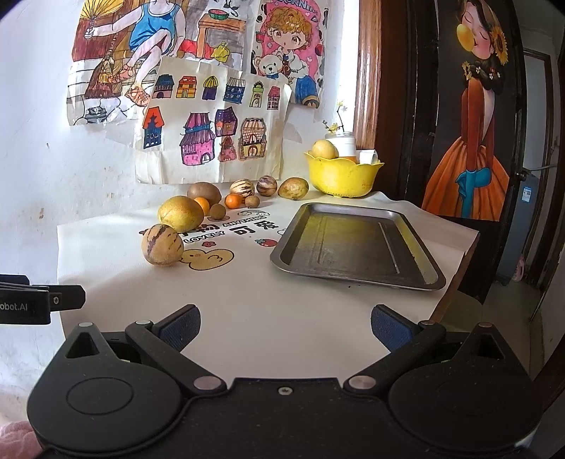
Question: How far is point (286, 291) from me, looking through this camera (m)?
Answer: ~0.256 m

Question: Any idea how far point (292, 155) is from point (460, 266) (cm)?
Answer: ~51.8 cm

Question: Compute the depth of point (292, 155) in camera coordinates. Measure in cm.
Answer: ~69.8 cm

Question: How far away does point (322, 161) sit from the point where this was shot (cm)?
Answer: ~60.1 cm

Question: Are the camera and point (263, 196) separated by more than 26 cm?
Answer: Yes

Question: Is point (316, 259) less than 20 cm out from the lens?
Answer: No

